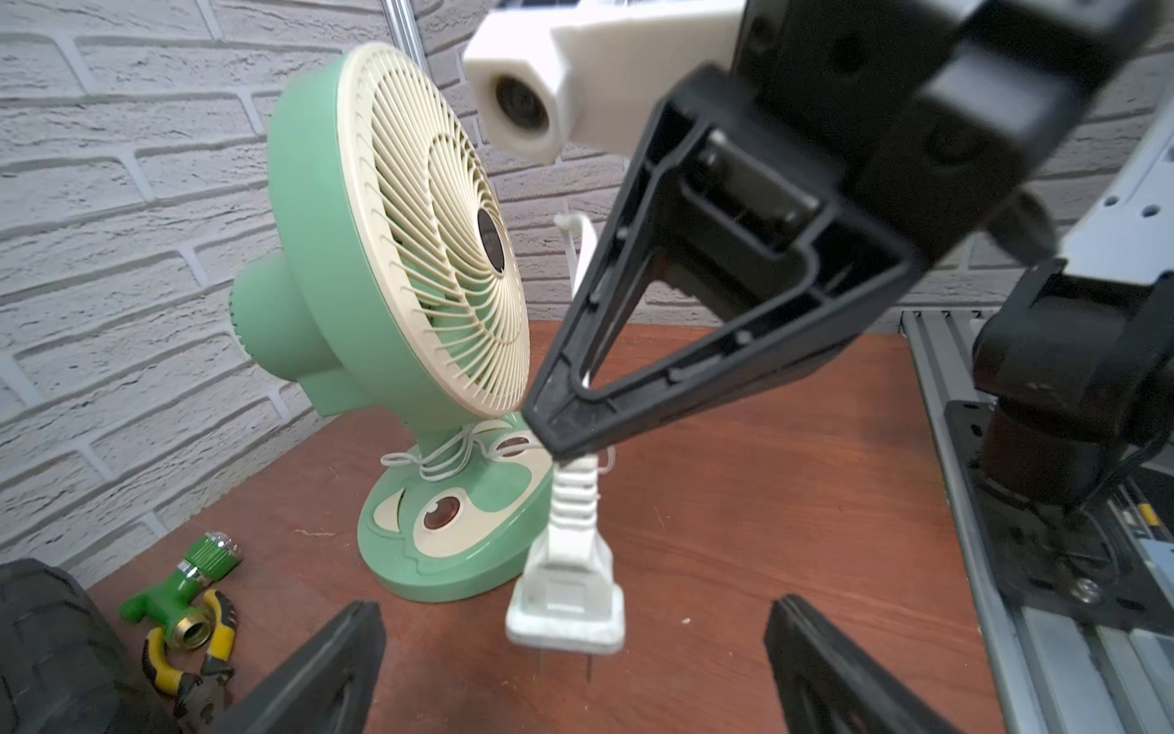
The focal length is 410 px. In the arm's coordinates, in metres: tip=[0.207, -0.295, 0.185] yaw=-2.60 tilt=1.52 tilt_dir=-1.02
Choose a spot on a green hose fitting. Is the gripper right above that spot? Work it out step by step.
Green hose fitting: at (185, 584)
Spot straight below the gripper: below the image
Offset right in the image ≈ -0.368 m
Offset up in the image ≈ 0.162 m
Image right, in the arm's axes = (cos(yaw), sin(yaw)) = (cos(-2.60), sin(-2.60)) = (-0.857, -0.516)
Image up, in the arm's axes = (-sin(yaw), cos(yaw)) = (0.516, -0.857)
Move = offset right × image right + offset up × image up = -0.368 × (-0.857, -0.516) + 0.162 × (0.516, -0.857) = (0.399, 0.051) m
Target = tip + move = (0.207, -0.295) + (0.399, 0.051) = (0.606, -0.244) m
Length of the move = √(0.399² + 0.051²) = 0.402 m
Lined up (within 0.02 m)? 0.402 ≥ 0.02, so no
